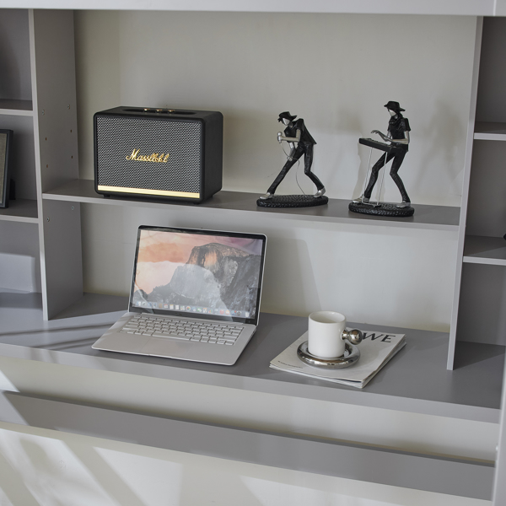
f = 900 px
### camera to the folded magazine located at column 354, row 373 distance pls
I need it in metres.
1.877 metres.

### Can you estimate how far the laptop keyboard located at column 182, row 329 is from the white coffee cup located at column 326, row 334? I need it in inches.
13.7 inches.

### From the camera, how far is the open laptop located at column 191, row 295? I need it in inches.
83.2 inches.

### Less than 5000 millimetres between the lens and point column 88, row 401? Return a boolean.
True

